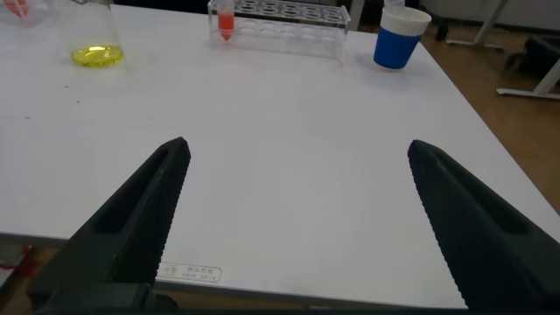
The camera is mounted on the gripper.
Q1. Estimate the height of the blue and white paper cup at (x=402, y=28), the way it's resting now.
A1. I'd say 0.092 m.

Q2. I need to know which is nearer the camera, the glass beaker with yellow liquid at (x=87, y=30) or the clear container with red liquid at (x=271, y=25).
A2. The nearer one is the glass beaker with yellow liquid.

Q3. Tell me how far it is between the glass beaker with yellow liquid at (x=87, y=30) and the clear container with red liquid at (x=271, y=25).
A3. Looks like 0.342 m.

